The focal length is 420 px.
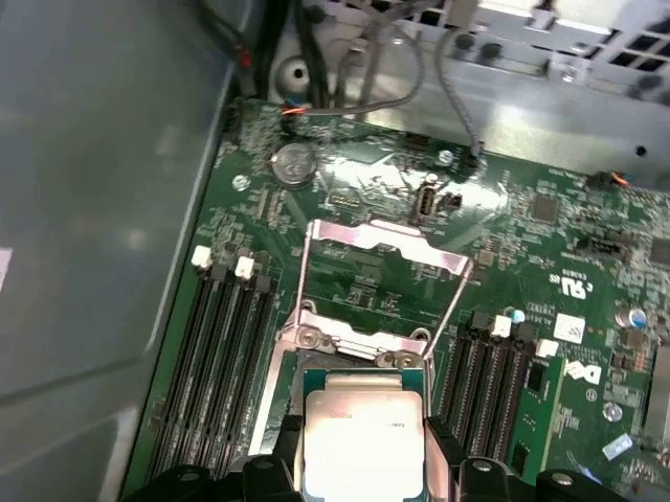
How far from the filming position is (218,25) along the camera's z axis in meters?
0.161

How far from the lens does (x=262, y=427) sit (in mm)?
192

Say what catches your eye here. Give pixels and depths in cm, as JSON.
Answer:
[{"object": "cpu", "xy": [361, 438], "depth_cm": 14.6}]

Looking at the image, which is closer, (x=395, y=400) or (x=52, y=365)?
(x=52, y=365)

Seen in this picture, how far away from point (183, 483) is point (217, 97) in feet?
0.544

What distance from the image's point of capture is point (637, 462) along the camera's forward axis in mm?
186

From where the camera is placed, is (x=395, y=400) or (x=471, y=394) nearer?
(x=395, y=400)

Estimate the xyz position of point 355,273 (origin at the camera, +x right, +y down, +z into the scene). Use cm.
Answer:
(1.0, 0.8, 19.8)

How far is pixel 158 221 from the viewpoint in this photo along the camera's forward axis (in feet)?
0.564

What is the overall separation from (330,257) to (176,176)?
0.255ft

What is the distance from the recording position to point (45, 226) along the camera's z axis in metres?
0.110

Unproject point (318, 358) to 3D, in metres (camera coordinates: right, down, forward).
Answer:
(-0.007, 0.047, 0.190)

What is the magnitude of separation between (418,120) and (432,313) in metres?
0.101

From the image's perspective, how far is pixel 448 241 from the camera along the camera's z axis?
199 millimetres

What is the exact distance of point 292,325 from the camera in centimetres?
18.8

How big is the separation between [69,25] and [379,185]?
0.135m

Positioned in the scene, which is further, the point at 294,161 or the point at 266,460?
the point at 294,161

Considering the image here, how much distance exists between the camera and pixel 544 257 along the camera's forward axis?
197 mm
